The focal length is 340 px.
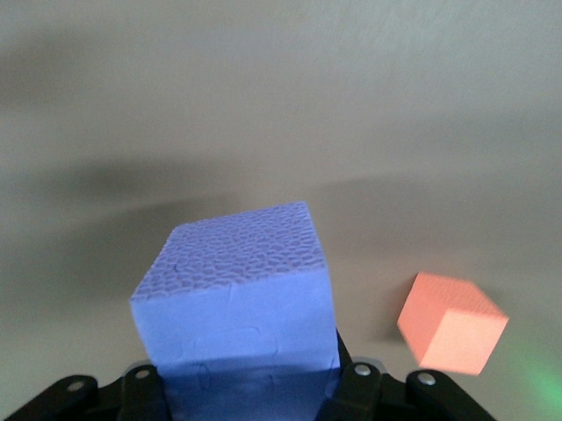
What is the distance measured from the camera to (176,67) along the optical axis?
0.861 ft

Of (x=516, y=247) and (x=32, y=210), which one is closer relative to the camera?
(x=32, y=210)

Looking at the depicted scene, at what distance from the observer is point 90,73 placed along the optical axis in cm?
26.1

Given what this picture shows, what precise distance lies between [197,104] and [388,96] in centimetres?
15.5

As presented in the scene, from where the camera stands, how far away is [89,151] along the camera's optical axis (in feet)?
0.923

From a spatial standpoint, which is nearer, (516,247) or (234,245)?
(234,245)

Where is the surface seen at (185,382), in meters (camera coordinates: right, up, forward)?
(-0.032, -0.056, 0.110)

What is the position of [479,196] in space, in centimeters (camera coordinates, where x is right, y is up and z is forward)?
(18.0, 1.5, 30.8)

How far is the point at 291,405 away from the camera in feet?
0.380

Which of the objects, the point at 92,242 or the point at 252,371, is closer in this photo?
the point at 252,371

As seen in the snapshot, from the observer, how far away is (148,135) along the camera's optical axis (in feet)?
0.915

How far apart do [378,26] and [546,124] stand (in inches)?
6.70

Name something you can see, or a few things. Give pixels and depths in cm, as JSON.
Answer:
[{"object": "purple block", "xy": [238, 299], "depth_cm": 10.2}, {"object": "orange cube", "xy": [452, 322], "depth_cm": 28.1}]

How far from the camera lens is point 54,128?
0.898 feet

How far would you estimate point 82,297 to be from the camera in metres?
0.328

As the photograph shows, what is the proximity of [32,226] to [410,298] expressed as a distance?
1.181 ft

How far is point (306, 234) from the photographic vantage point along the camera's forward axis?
0.413ft

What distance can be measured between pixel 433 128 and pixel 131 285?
310mm
